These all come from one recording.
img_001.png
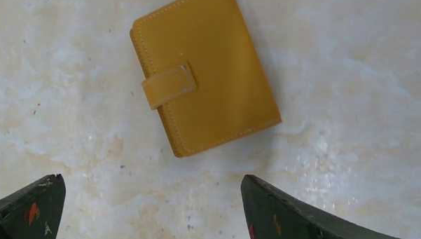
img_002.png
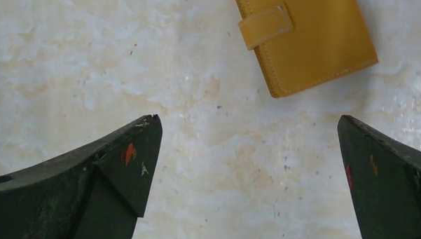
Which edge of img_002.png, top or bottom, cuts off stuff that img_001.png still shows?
top

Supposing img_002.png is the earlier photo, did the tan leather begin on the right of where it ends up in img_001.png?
yes

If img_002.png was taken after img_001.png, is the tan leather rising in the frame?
yes

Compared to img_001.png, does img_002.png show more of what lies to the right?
no

